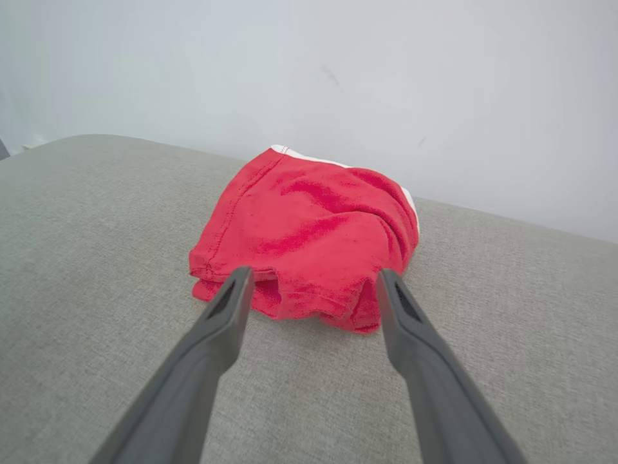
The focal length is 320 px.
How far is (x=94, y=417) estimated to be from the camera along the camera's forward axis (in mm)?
164

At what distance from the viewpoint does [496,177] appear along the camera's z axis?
0.462 meters

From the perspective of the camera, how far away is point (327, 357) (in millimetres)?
184

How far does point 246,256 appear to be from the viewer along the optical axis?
0.660 feet

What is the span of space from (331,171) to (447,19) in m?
0.302

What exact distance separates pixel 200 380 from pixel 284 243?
0.437ft

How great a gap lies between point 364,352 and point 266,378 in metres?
0.058

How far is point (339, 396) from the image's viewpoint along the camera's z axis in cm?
16.8

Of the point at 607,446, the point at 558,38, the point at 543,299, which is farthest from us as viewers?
the point at 558,38

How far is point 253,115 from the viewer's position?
569 millimetres

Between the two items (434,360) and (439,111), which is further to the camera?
(439,111)

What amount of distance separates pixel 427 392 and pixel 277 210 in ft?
0.553

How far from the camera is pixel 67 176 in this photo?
0.375 meters

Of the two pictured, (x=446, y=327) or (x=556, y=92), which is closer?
(x=446, y=327)

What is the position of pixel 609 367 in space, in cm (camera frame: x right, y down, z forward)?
(18.1, 8.1, 18.0)

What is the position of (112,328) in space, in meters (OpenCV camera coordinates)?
(-0.123, 0.061, 0.202)

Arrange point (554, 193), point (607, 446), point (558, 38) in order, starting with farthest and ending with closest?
1. point (554, 193)
2. point (558, 38)
3. point (607, 446)

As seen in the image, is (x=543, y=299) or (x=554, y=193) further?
(x=554, y=193)

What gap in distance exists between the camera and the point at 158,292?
0.223 meters

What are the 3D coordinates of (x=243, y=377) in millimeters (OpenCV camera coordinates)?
(-36, 80, 176)

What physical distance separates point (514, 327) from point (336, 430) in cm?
13.3

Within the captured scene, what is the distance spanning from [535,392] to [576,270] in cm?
13.8

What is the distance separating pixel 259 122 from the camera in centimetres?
57.6
